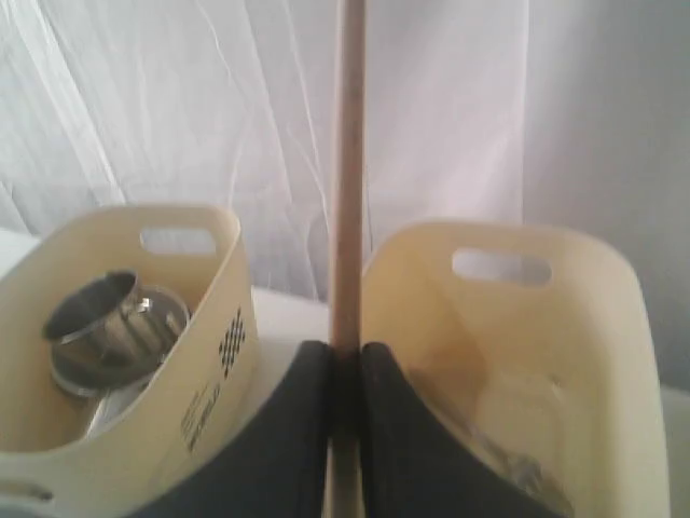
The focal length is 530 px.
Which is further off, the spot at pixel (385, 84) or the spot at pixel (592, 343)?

the spot at pixel (385, 84)

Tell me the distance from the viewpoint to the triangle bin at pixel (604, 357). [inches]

about 14.6 inches

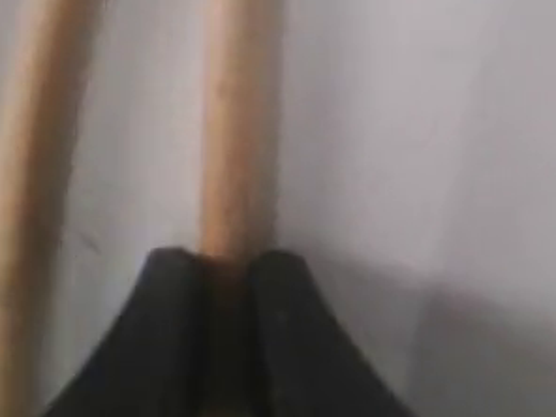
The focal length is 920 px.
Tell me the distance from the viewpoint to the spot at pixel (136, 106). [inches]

about 4.9 inches

